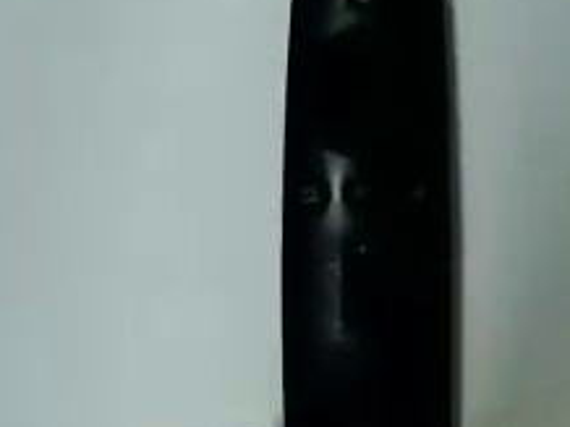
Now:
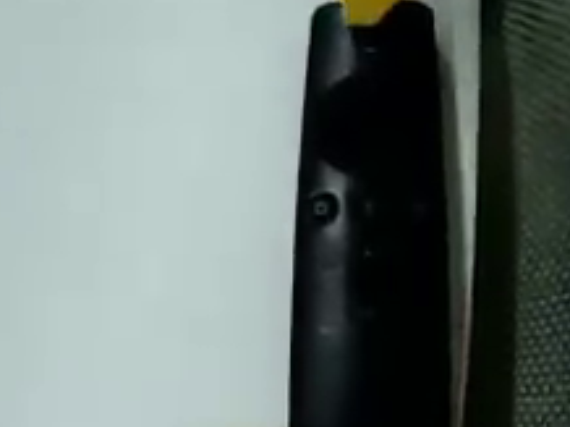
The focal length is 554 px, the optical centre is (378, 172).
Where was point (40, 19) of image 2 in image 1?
out of view
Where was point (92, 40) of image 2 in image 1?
out of view
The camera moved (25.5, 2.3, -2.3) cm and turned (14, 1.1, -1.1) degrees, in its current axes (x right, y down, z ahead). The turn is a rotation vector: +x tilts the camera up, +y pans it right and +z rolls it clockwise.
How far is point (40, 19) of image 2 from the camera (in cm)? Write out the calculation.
In image 1: out of view, so can't triangulate
Estimated depth ≈ 18.1 cm
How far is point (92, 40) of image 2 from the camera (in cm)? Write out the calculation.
In image 1: out of view, so can't triangulate
Estimated depth ≈ 17.6 cm
